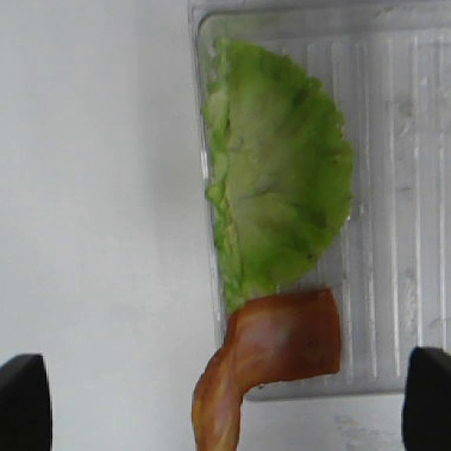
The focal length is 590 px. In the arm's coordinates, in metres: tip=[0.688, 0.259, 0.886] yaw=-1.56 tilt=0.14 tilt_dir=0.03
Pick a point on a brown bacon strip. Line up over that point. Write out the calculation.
Brown bacon strip: at (264, 359)
Spot straight below the gripper: (220, 249)
Error right in the picture ≈ 0.023 m
Error up in the picture ≈ -0.061 m
Picture right, in the arm's axes = (cos(yaw), sin(yaw)) = (cos(-1.56), sin(-1.56)) = (0.011, -1.000)
Picture up, in the arm's axes = (-sin(yaw), cos(yaw)) = (1.000, 0.011)
Move = error right × picture right + error up × picture up = 0.023 × (0.011, -1.000) + (-0.061) × (1.000, 0.011) = (-0.061, -0.024) m
Target = tip + move = (0.688, 0.259) + (-0.061, -0.024) = (0.627, 0.235) m
Length of the move = √((-0.061)² + (-0.024)²) = 0.066 m
Lined up before moving (within 0.02 m)? 0.066 ≥ 0.02, so no
